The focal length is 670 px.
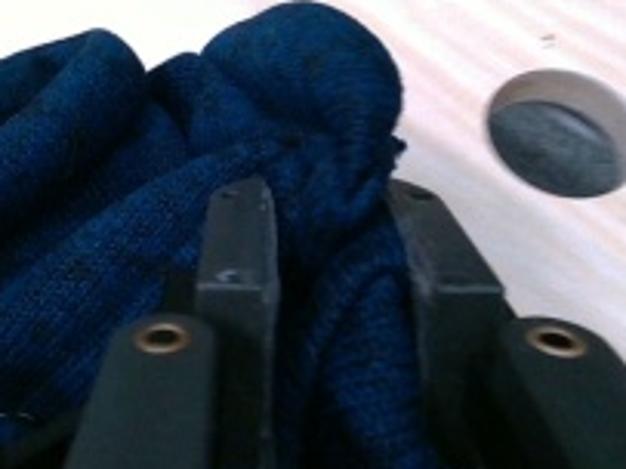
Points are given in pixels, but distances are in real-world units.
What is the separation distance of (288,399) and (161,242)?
3.7cm

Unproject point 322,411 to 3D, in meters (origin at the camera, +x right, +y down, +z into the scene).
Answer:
(0.001, 0.023, 0.089)

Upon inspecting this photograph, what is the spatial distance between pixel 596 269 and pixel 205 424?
176 millimetres

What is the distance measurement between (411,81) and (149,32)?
3.83 inches

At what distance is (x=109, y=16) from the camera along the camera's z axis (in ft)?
0.795

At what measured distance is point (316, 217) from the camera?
0.326ft

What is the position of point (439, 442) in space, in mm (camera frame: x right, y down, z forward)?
(15, 25, 84)

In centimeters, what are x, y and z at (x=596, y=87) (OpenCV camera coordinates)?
(9.8, -5.1, 23.9)

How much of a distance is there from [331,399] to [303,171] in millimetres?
39

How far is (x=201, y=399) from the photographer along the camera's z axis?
0.204ft

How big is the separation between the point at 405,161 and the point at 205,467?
0.176 m

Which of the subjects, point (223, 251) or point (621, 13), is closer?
point (223, 251)

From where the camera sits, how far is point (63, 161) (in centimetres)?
12.7

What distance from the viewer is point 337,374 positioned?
89mm

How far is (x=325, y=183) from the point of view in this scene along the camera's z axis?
0.341 ft

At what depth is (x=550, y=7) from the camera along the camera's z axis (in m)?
0.251

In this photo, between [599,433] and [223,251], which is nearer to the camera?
[599,433]

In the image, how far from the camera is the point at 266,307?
0.251 feet

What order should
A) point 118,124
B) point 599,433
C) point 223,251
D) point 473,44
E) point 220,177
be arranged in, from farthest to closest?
point 473,44
point 118,124
point 220,177
point 223,251
point 599,433

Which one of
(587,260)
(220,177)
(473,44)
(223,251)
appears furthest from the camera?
(473,44)

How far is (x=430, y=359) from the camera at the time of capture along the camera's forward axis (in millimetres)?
82

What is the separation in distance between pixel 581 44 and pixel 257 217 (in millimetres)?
196
